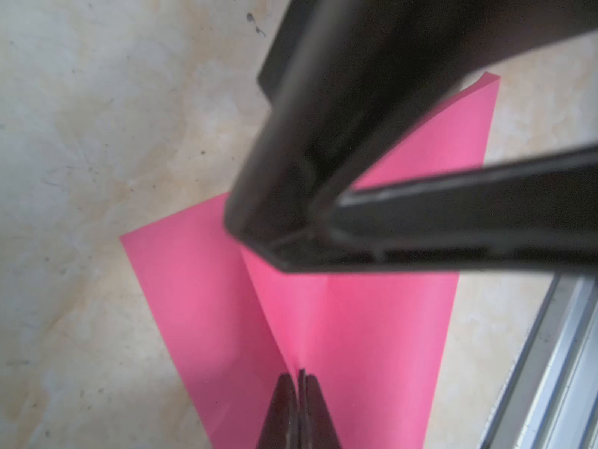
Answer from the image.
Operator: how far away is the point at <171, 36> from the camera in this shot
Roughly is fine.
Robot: 10 cm
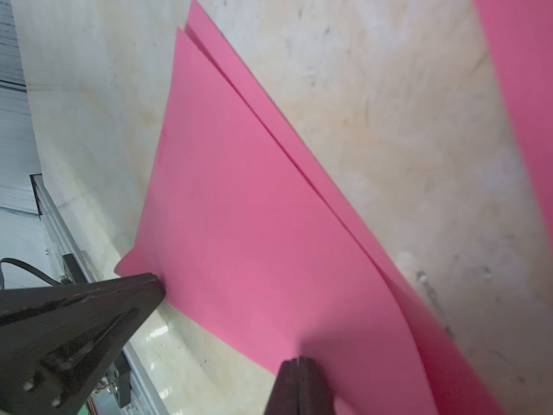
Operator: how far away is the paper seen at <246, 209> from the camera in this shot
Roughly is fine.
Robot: 10 cm
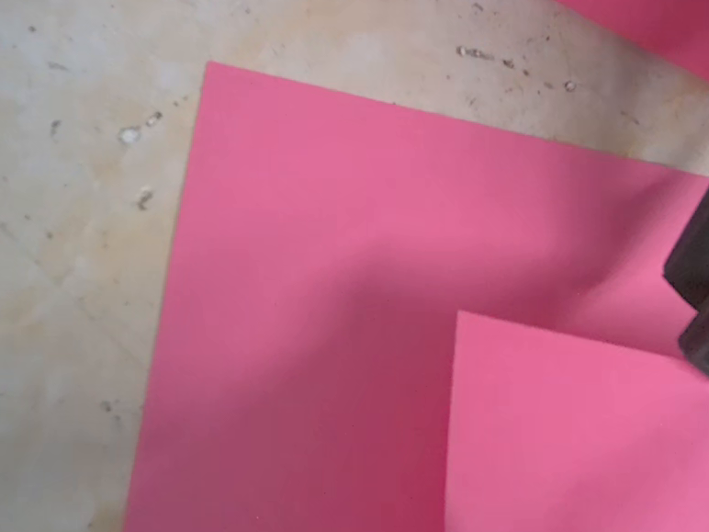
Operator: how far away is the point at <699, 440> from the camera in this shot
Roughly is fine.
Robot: 12 cm
